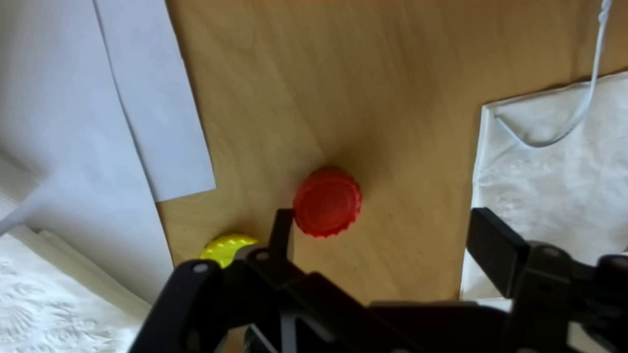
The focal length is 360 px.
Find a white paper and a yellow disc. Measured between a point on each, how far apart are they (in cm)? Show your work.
White paper: pixel (138, 33), depth ≈ 11.7 cm
Yellow disc: pixel (219, 251), depth ≈ 16.0 cm
Offset in the image plane ≈ 8.1 cm
Depth offset = 16.0 − 11.7 = 4.3 cm
Total distance = √(offset in the image plane² + depth offset²) = √(8.1² + 4.3²) = 9.2 cm
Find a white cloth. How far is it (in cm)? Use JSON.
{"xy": [70, 312], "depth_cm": 14.3}
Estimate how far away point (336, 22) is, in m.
0.134
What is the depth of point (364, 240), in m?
0.188
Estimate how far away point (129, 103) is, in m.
0.126
